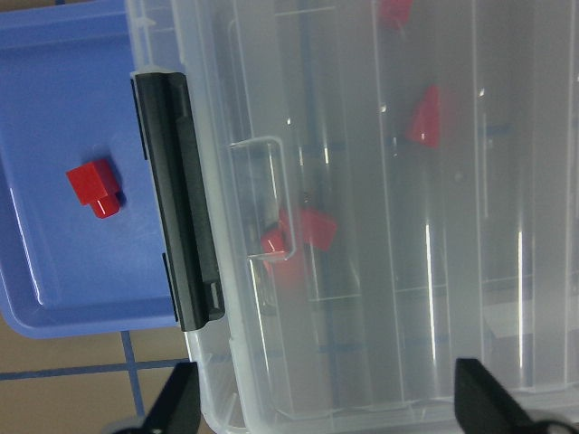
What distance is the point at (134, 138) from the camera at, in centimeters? 46.1 cm
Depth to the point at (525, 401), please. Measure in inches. 10.0 in
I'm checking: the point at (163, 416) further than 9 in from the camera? no
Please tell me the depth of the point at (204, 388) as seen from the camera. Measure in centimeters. 22.4 cm
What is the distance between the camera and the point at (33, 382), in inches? 20.6 in
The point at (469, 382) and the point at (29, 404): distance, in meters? 0.590 m
